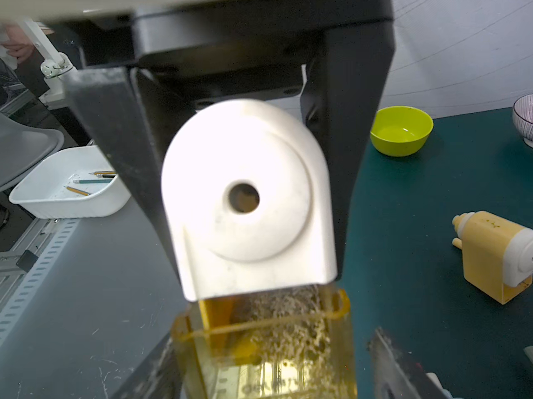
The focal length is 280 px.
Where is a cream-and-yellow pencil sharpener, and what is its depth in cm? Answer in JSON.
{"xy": [500, 246], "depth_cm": 29.4}
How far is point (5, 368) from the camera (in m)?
0.38
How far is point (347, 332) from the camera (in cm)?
7.9
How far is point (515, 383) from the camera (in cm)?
28.4
